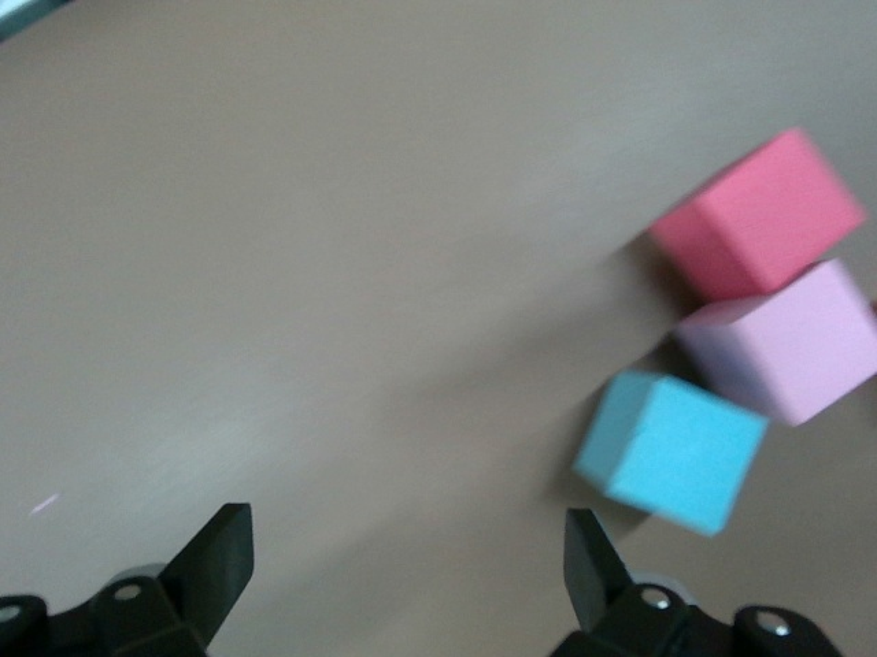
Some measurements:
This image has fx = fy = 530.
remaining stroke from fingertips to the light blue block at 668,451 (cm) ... 10
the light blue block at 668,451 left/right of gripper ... right
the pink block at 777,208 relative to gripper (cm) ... right: 18, up: 12, forward: 11
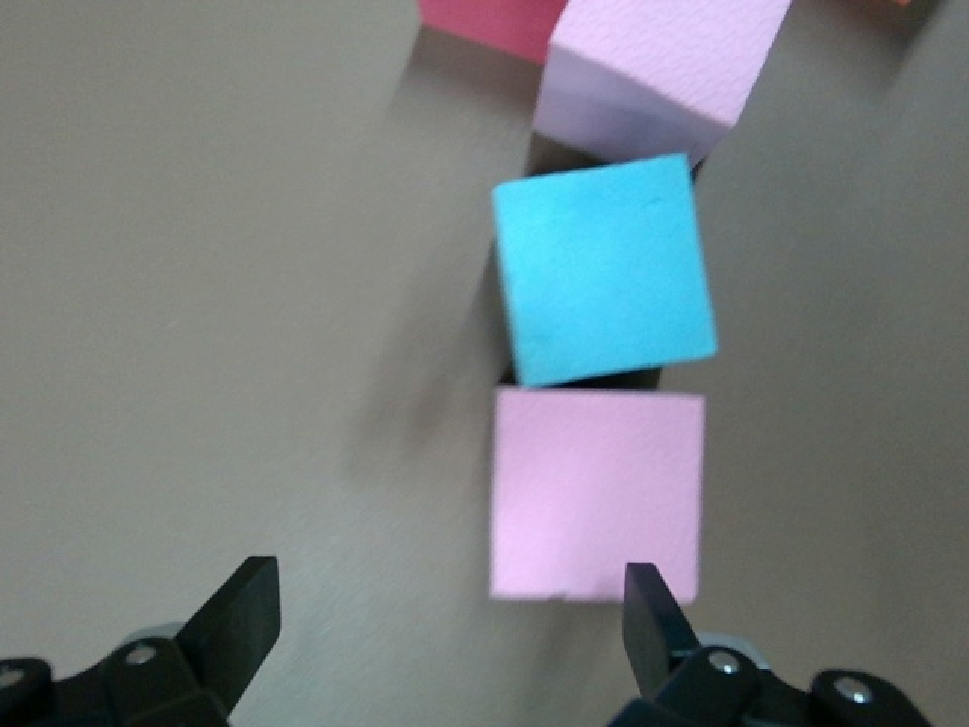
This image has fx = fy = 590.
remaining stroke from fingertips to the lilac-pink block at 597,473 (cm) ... 1
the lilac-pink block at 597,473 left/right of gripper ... right
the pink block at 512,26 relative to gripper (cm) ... right: 2, up: 18, forward: 7
